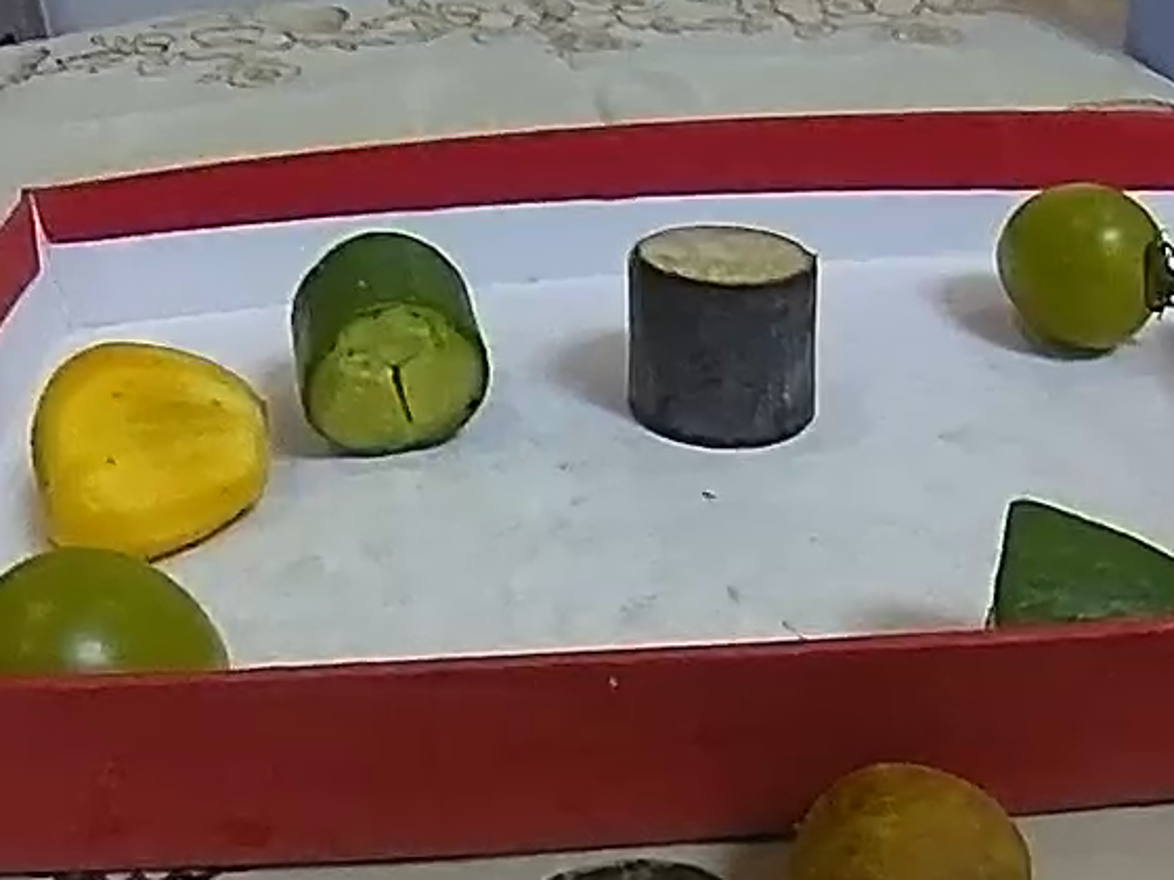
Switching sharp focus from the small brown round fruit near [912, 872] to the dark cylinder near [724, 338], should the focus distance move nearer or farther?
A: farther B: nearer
A: farther
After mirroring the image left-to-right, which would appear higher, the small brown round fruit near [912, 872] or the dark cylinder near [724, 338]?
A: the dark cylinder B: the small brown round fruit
A: the dark cylinder
